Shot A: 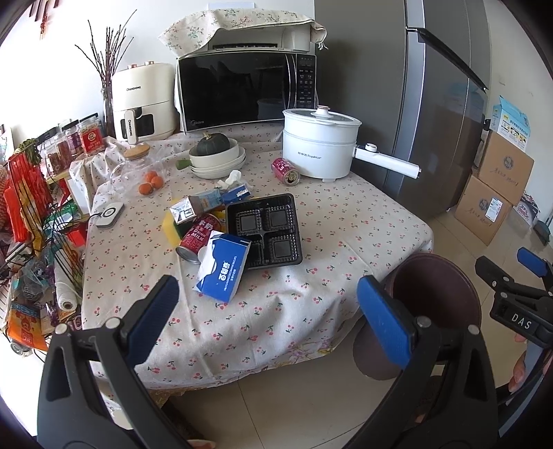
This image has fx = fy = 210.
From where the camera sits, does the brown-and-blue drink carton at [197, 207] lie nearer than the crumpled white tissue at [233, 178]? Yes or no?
Yes
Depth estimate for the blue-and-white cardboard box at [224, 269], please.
~29.9 cm
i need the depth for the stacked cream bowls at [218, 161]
~55.1 cm
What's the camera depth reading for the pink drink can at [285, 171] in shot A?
~52.8 cm
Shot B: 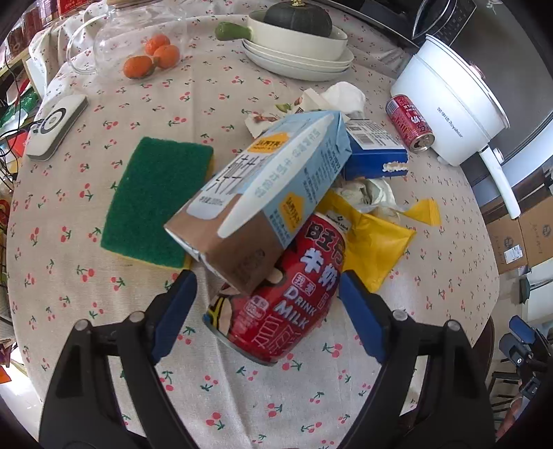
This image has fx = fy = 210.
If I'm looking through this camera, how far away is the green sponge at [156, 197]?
~11.8 cm
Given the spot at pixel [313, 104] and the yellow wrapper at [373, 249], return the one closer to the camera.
The yellow wrapper at [373, 249]
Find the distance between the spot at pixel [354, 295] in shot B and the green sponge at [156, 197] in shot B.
~12.3 cm
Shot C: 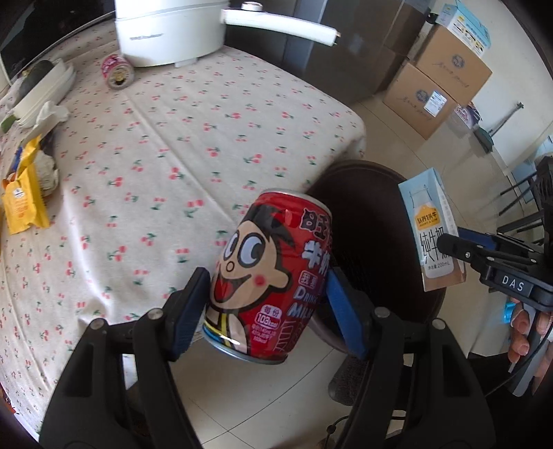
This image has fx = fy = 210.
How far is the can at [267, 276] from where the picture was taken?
~8.8 cm
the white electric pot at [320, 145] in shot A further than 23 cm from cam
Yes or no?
Yes
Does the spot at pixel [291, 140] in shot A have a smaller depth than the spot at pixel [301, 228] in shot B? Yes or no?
No
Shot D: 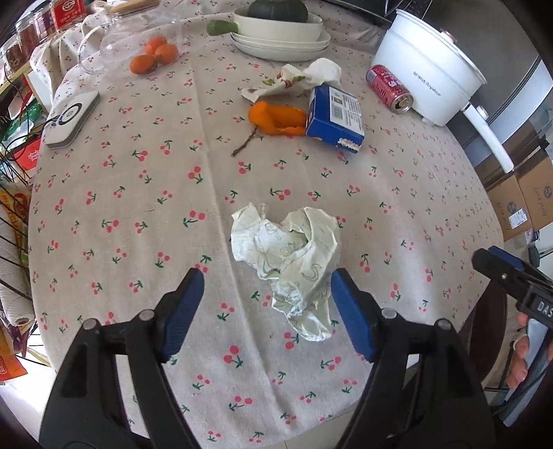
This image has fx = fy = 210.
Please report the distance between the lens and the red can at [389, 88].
~25.0 cm
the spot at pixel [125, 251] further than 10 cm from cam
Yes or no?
Yes
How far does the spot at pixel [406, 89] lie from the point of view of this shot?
~23.8 cm
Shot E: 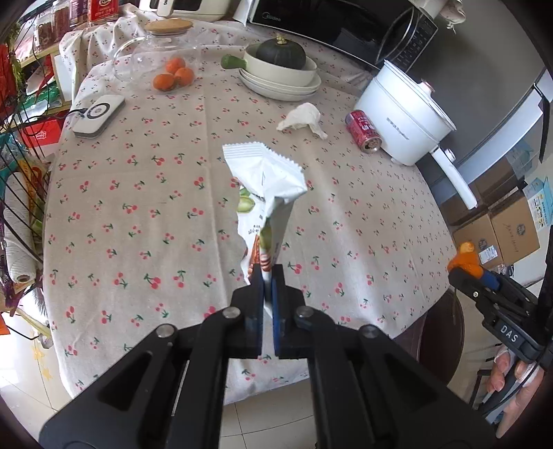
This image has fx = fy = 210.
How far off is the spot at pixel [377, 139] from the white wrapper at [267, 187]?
~37.5 cm
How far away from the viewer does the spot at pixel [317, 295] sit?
~22.6 cm
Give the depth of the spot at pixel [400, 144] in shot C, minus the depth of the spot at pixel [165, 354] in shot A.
54.5 cm
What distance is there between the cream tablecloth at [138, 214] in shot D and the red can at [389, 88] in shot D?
~37.3 cm
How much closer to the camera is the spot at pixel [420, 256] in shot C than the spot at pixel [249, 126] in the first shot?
51.6 cm
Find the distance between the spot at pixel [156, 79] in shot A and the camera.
~51.7 cm
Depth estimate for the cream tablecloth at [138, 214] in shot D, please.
~15.2 cm
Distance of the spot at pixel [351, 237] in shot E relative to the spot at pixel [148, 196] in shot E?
~25.6 cm
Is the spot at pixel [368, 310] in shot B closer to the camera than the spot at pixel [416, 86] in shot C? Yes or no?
Yes
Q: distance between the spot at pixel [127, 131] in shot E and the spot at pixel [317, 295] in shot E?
~33.4 cm
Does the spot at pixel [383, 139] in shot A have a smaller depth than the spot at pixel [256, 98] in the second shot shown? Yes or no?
No
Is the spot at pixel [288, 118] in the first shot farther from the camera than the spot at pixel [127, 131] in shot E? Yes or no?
Yes
